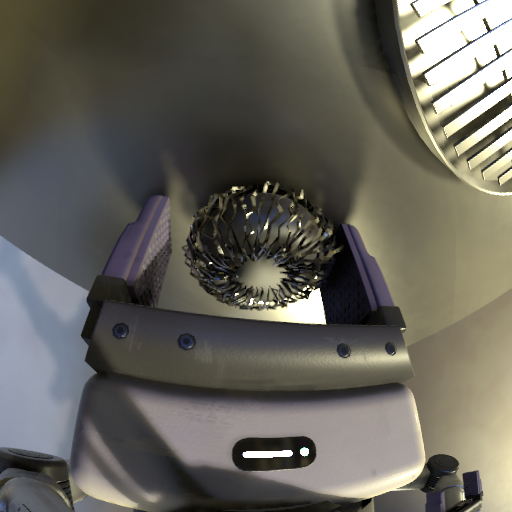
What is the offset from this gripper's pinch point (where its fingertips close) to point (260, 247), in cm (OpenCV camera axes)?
(0.4, 0.6, -2.9)

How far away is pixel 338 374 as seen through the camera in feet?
0.200

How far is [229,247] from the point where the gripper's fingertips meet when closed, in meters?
0.033

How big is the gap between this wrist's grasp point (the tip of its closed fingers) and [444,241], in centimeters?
13.1

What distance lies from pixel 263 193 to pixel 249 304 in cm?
5.7

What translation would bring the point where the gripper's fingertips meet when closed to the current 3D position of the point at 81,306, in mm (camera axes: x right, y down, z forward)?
(-911, 274, 969)

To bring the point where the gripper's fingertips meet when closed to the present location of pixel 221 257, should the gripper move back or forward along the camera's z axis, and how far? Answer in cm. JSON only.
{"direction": "back", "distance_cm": 2.9}

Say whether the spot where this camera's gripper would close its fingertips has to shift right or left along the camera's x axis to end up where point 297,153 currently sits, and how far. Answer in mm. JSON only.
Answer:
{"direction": "right", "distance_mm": 20}

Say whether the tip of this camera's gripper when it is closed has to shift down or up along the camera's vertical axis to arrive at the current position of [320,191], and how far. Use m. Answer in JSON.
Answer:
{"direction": "up", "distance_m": 0.022}

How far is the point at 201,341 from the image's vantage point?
6.1cm

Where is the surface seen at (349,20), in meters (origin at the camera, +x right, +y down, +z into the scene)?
(0.034, -0.086, 0.060)

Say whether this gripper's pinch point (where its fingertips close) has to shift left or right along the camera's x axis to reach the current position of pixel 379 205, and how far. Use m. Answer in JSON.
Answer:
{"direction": "right", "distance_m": 0.068}

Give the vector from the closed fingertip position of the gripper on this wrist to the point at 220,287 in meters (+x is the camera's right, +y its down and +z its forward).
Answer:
(-0.014, 0.024, -0.016)

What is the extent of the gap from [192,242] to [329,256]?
0.194 feet

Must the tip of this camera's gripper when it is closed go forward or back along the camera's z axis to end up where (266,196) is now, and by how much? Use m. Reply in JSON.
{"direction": "back", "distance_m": 0.026}

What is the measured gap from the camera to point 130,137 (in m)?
0.095

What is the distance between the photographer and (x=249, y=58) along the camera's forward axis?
0.074 m

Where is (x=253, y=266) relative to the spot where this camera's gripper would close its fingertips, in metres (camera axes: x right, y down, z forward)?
(0.001, 0.014, -0.021)

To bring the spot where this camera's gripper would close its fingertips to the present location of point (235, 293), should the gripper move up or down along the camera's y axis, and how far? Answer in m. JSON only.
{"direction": "down", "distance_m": 0.027}
